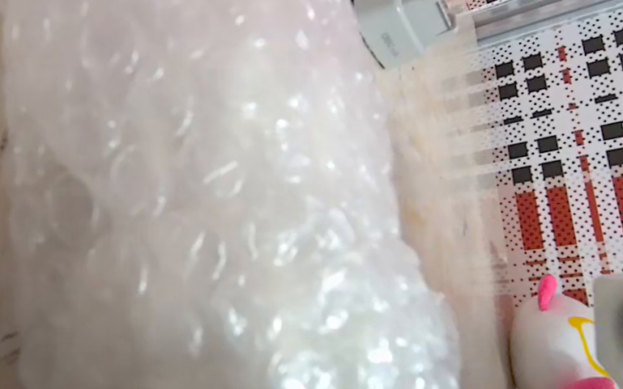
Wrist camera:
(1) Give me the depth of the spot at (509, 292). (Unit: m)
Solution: 0.611
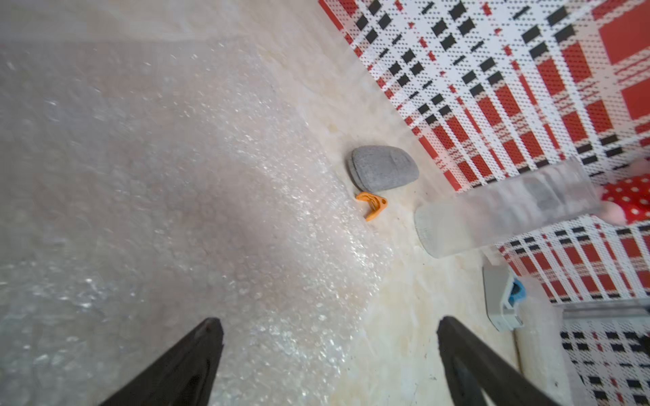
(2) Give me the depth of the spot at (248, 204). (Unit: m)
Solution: 0.194
